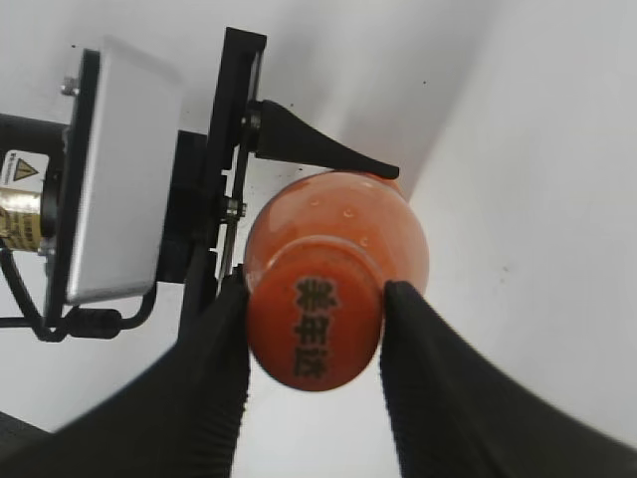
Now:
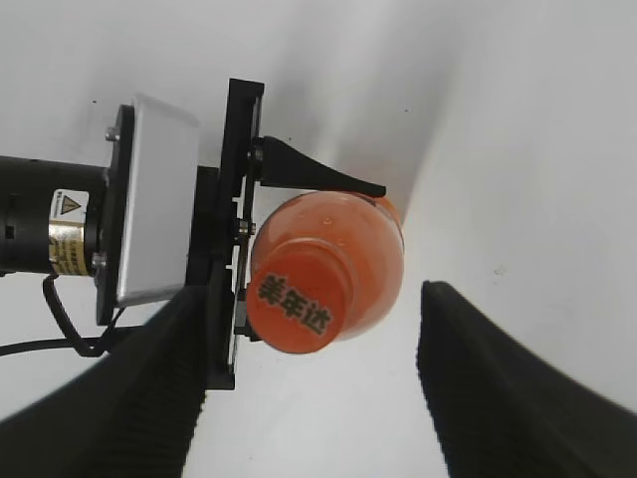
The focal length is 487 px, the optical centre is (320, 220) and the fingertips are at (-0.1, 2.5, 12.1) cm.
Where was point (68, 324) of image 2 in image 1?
[27, 300]
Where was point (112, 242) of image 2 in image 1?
[63, 226]
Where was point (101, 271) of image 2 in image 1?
[49, 259]
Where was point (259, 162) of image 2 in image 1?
[255, 131]
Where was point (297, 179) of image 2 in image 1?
[300, 154]
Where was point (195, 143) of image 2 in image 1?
[176, 105]
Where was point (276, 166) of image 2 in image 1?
[275, 137]
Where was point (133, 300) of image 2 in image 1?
[88, 299]
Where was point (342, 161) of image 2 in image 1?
[349, 133]
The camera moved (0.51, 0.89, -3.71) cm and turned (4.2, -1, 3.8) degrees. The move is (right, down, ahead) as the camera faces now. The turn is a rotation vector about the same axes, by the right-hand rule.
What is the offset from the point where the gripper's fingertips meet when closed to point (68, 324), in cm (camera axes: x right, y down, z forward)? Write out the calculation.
In image 1: (27, 300)
Lens distortion: small
Without the rotation = (27, 300) rotated by (-4.2, 1, -3.8) degrees = (41, 355)
Shift in y = 355 − 324 = 31 px
Pixels from centre = 355 − 220 = 135 px
Depth = (focal length × move down − pixels from centre × move ahead) ÷ shift = (487 × 0.89 − 135 × (-3.71)) ÷ 31 = (433.43 − (-500.85)) ÷ 31 = 934.28 ÷ 31 = 30.1 cm
Right of the camera ≈ -15.4 cm
Down from the camera ≈ 6.3 cm
From the fingertips = (right, down, depth) − fingertips = (-15.4, 6.3, 30.1) − (-0.1, 2.5, 12.1) = (-15.3, 3.8, 18.0) cm
Between the fingers? no
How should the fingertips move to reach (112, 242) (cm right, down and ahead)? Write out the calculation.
In image 1: (63, 226)
Lens distortion: small
Without the rotation = (63, 226) rotated by (-4.2, 1, -3.8) degrees = (75, 278)
Shift in x = 75 − 112 = -37 px
Pixels from centre = 75 − 320 = -245 px
Depth = (focal length × move right − pixels from centre × move ahead) ÷ shift = (487 × 0.51 − (-245) × (-3.71)) ÷ (-37) = (248.37 − 908.95) ÷ (-37) = -660.58 ÷ (-37) = 17.9 cm
Right of the camera = (x − centre x) × depth ÷ focal length = (112 − 320) × 17.9 ÷ 487 = -7.6 cm
Down from the camera = (y − centre y) × depth ÷ focal length = (242 − 220) × 17.9 ÷ 487 = 0.8 cm
From the fingertips = (right, down, depth) − fingertips = (-7.6, 0.8, 17.9) − (-0.1, 2.5, 12.1) = (-7.5, -1.7, 5.8) cm
Between the fingers? no
